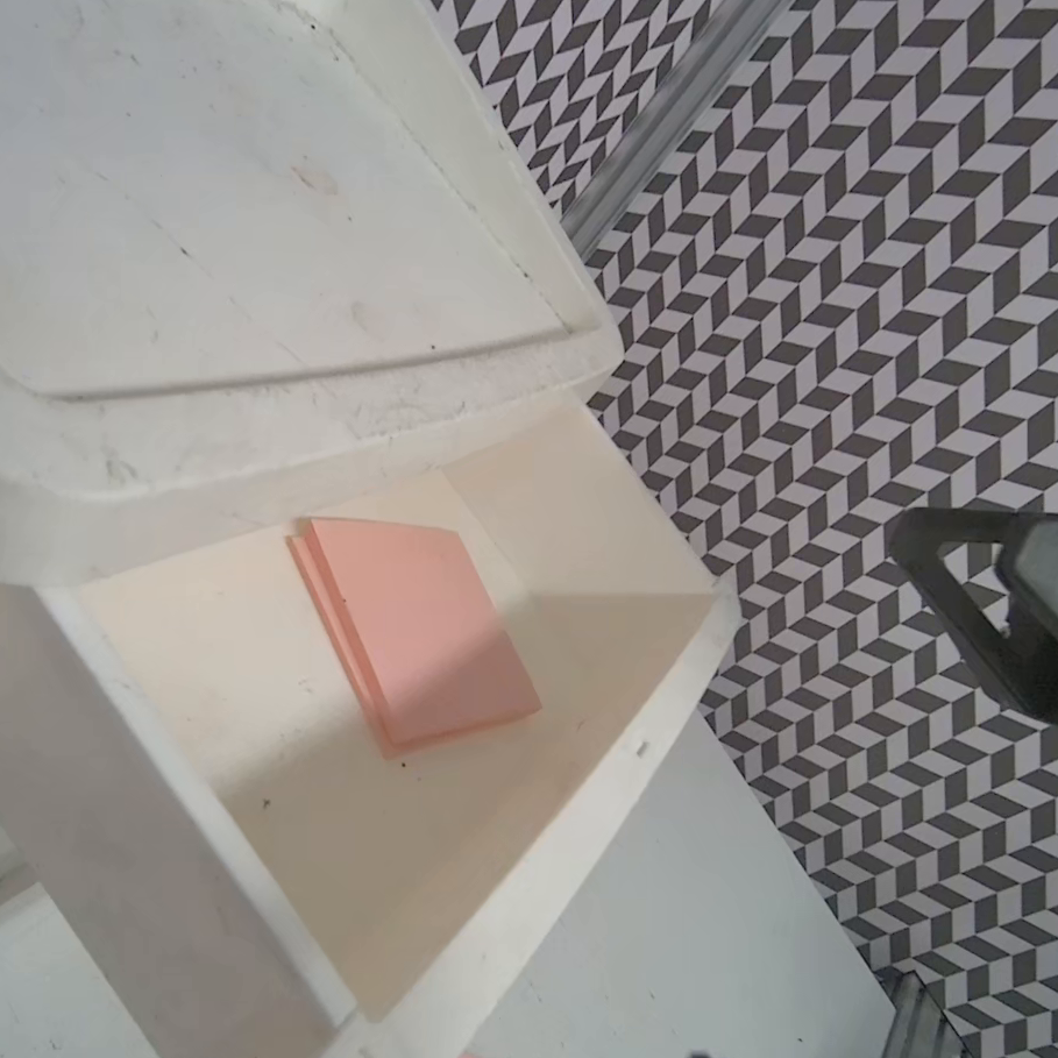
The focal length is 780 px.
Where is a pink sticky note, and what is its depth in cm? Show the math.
Location: (421, 627)
Edges: (363, 520), (467, 731)
Size in the image = √((467 − 363)² + (731 − 520)²) = 235 px
Real size ≈ 8.1 cm
Distance from the camera = focal length × real size ÷ size in the image = 780 × 8.1 ÷ 235 = 26.9 cm
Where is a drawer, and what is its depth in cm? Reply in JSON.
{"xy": [174, 773], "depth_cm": 12.5}
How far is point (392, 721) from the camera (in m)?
0.247
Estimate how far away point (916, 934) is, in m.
0.727
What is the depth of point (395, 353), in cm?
21.1
